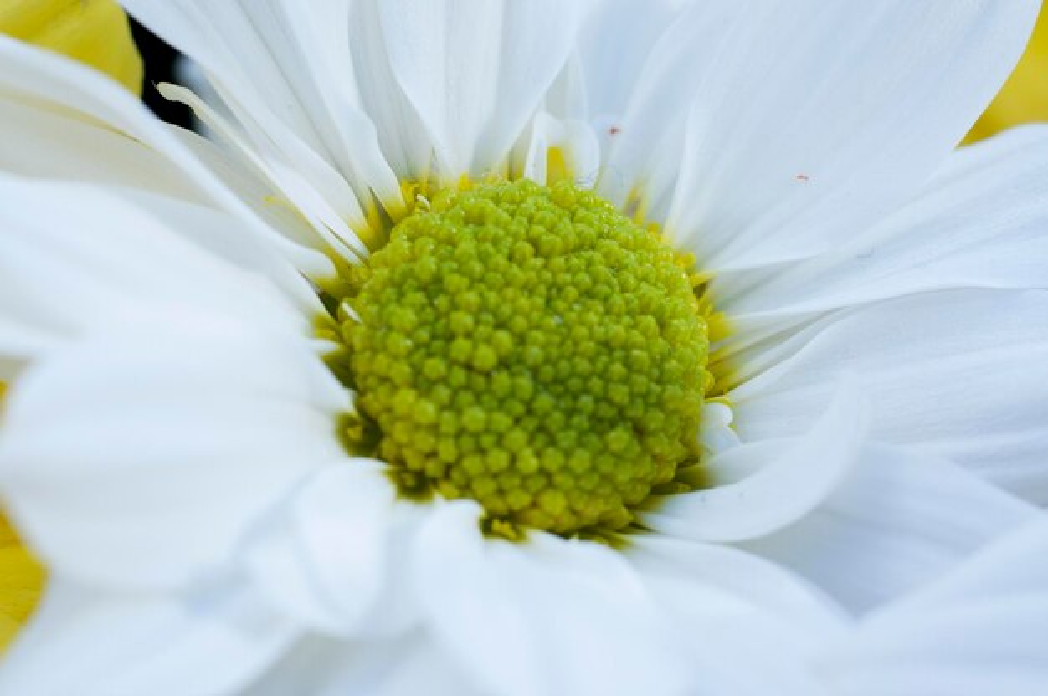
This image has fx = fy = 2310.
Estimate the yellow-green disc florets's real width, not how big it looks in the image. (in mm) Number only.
18
